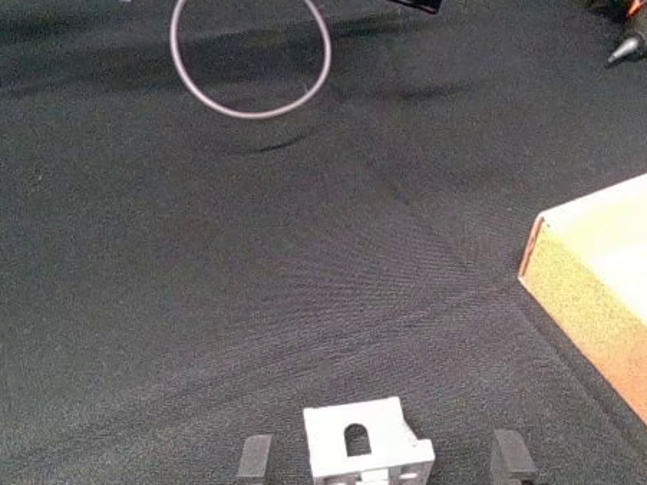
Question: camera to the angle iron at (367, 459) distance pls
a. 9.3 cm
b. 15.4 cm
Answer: b

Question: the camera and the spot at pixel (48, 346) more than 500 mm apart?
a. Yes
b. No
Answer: b

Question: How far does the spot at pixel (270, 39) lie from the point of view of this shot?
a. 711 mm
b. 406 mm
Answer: b

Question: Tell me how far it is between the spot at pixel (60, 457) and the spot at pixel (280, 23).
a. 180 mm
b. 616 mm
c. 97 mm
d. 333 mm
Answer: d

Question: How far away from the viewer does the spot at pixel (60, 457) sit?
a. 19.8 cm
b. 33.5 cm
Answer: a

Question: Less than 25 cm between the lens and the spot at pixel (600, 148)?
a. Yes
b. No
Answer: b

